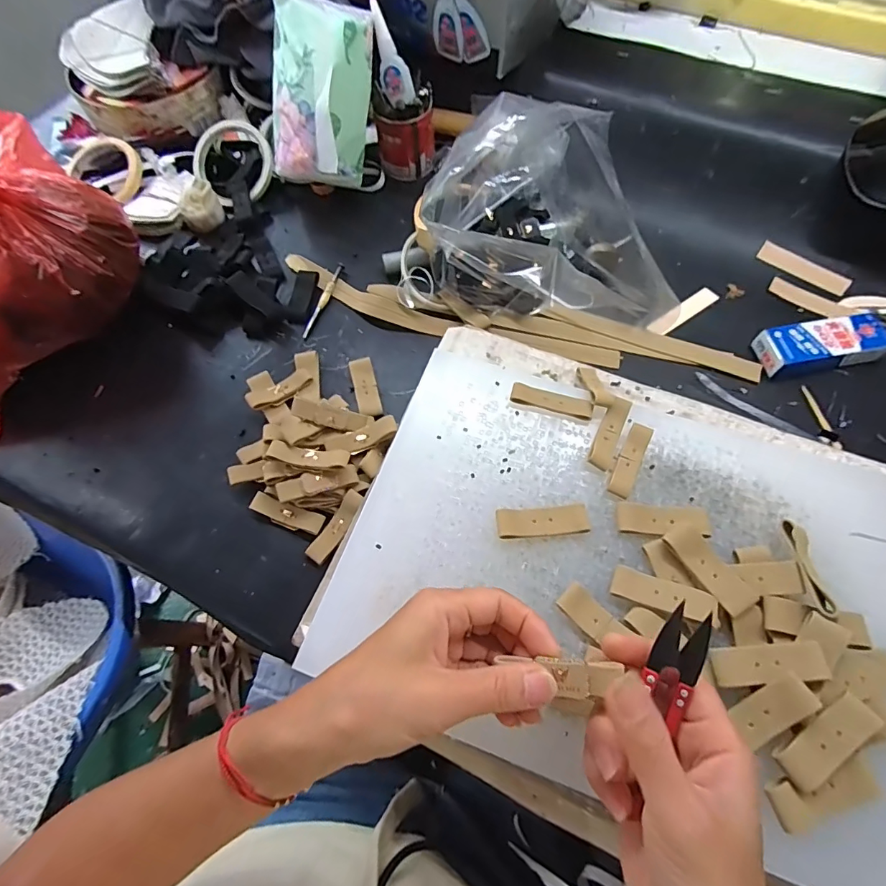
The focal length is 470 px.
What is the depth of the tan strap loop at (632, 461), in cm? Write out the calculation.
Opposite edges: (641, 424), (616, 496)
True span parallel to the image plane ≈ 5.5 cm
Apparent span = √((641 − 616)² + (496 − 424)²) = 76 px
Distance = focal length × true span / apparent span = 470 × 5.5 / 76 = 34.0 cm
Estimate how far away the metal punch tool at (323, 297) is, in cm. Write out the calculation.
Opposite edges: (341, 264), (303, 340)
True span parallel to the image plane ≈ 8.6 cm
Apparent span = √((341 − 303)² + (340 − 264)²) = 85 px
Distance = focal length × true span / apparent span = 470 × 8.6 / 85 = 47.6 cm
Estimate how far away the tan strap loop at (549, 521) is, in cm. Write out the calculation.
Opposite edges: (496, 524), (588, 518)
True span parallel to the image plane ≈ 6.4 cm
Apparent span = √((588 − 496)² + (524 − 518)²) = 92 px
Distance = focal length × true span / apparent span = 470 × 6.4 / 92 = 32.7 cm
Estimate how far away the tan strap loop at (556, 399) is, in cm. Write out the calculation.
Opposite edges: (510, 392), (593, 412)
True span parallel to the image plane ≈ 6.6 cm
Apparent span = √((593 − 510)² + (412 − 392)²) = 85 px
Distance = focal length × true span / apparent span = 470 × 6.6 / 85 = 36.5 cm
